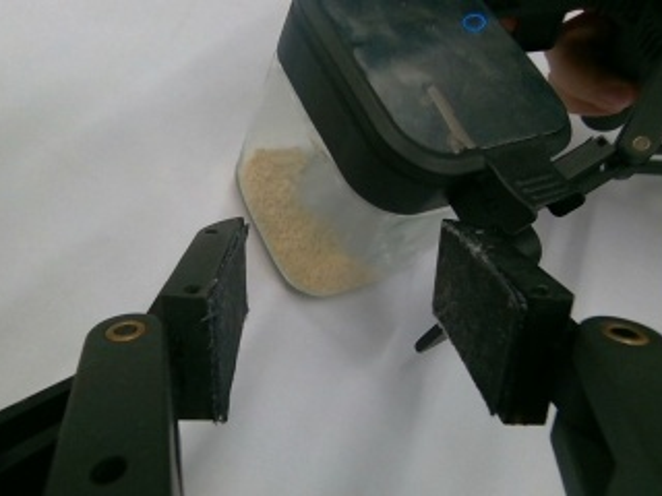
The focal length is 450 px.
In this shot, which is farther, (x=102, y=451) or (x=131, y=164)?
(x=131, y=164)

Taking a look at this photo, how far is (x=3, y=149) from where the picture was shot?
0.158m

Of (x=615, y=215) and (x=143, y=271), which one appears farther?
(x=615, y=215)

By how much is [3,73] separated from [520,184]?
0.646 ft

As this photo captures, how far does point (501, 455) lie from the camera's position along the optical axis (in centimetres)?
17.9

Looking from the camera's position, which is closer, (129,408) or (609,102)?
(129,408)

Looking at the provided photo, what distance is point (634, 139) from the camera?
0.525 ft

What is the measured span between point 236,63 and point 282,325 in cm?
13.9

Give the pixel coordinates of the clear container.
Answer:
(325, 222)

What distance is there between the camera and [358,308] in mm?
185

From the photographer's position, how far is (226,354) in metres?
0.085

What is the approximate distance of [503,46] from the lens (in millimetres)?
142

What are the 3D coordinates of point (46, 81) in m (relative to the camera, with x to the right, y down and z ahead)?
(-0.119, -0.070, 0.178)

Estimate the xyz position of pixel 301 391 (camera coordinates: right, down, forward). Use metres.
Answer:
(-0.011, 0.051, 0.159)

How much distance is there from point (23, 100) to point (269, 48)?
0.123 meters

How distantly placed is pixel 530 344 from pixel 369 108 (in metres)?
0.067

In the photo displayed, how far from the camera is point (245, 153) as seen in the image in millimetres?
174

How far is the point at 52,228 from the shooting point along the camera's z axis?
151 mm
